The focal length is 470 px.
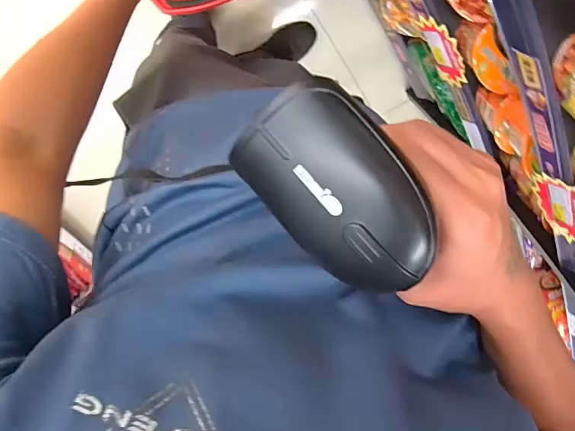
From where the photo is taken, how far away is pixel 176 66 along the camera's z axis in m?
0.485

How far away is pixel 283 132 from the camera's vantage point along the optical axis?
7.77 inches

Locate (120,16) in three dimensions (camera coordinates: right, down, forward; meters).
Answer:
(-0.153, -0.185, 0.381)

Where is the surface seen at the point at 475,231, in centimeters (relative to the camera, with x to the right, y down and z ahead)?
(8.9, 0.6, 21.1)

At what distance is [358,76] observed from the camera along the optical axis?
47.93 inches

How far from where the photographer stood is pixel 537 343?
272 millimetres

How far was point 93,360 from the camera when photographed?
0.157m

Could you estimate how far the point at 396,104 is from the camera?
49.29 inches

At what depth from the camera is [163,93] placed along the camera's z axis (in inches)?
18.29

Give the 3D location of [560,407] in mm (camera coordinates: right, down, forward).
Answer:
(211, 144, 294)

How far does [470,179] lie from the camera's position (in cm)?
21.5

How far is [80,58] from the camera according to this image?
0.326m
